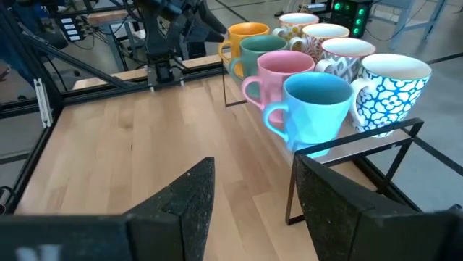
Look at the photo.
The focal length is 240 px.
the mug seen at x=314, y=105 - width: 9.0 cm
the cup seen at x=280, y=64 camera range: 39.5 cm
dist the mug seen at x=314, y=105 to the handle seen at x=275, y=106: 4.8 cm
